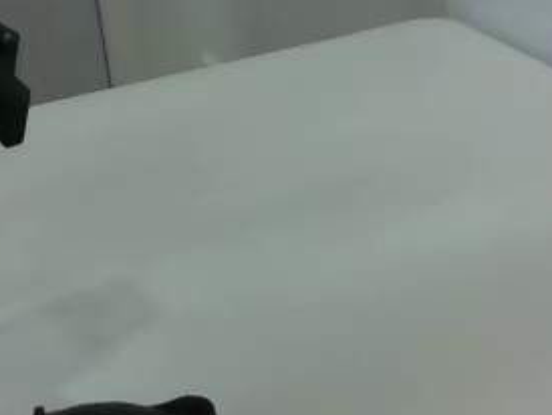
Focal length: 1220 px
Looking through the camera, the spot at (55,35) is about 218.6 cm away.
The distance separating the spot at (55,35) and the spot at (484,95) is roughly 152.0 cm.
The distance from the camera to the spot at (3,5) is 210.6 cm.
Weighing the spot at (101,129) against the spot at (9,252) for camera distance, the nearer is the spot at (9,252).
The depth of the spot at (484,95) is 78.0 cm.
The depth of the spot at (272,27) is 152.6 cm.
